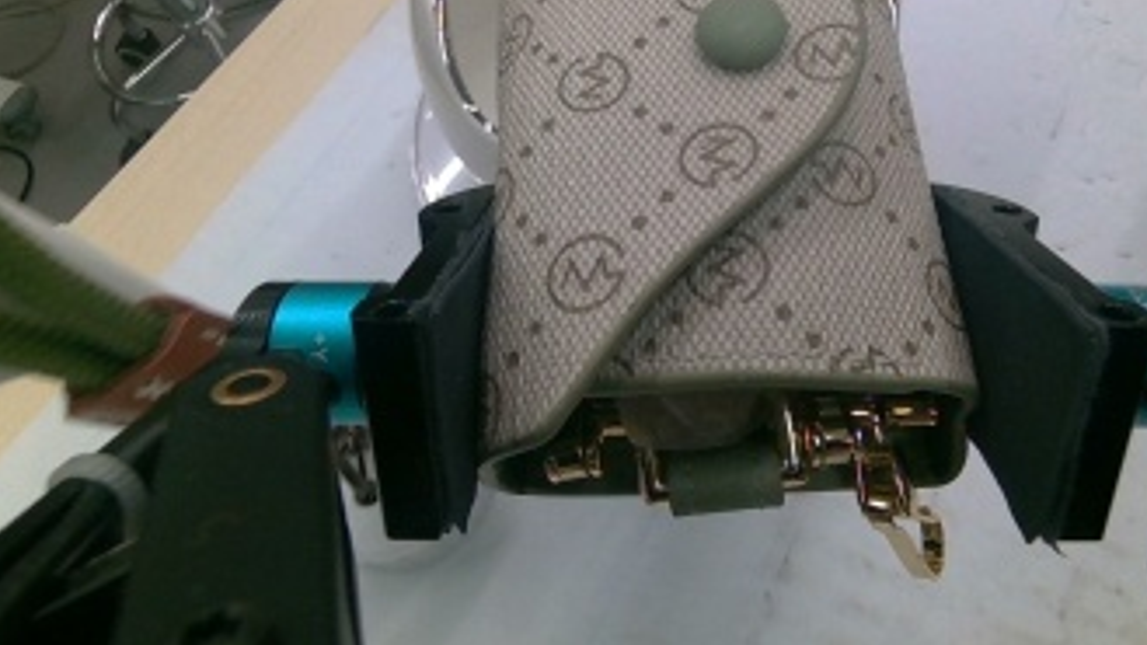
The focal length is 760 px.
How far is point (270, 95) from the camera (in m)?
0.32
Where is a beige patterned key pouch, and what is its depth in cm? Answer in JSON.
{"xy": [726, 353], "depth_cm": 8.4}
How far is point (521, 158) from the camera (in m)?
0.10
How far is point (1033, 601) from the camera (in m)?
0.20
